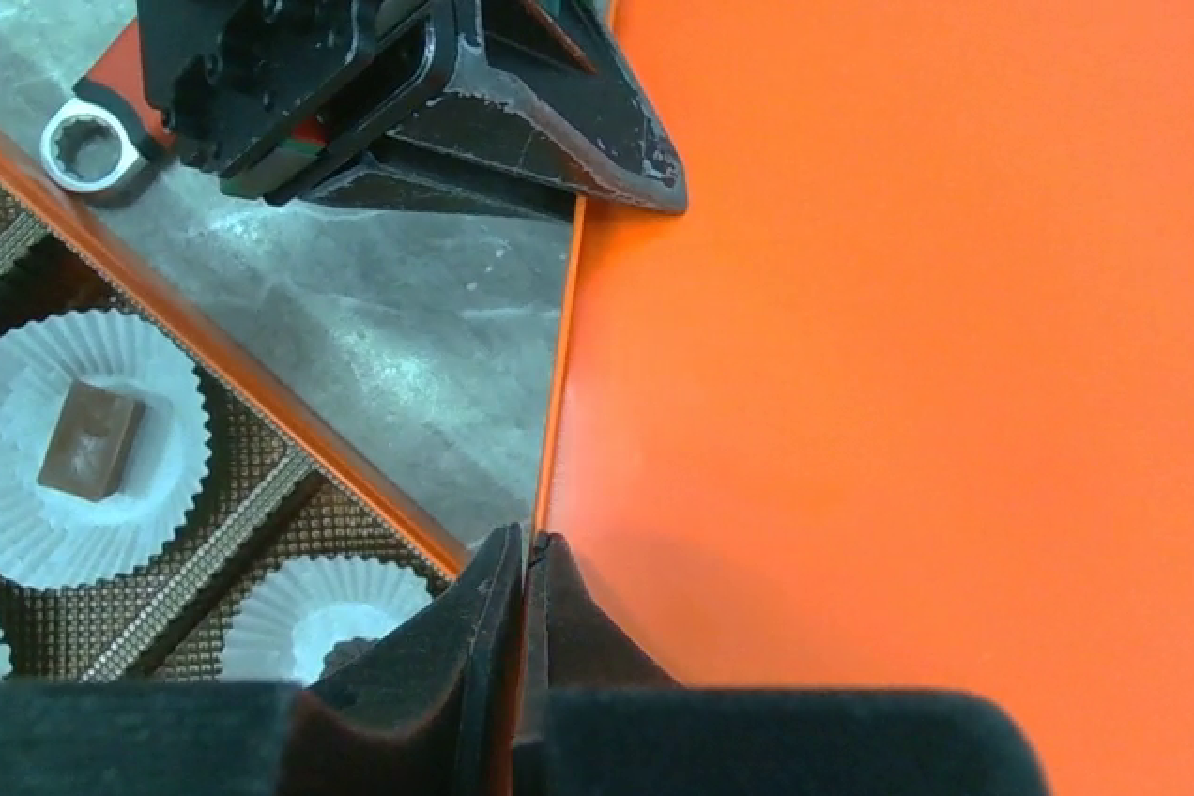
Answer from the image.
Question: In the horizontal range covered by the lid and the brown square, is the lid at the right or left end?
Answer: right

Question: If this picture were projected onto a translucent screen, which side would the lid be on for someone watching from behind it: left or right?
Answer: left

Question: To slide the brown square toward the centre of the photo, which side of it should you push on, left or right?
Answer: left

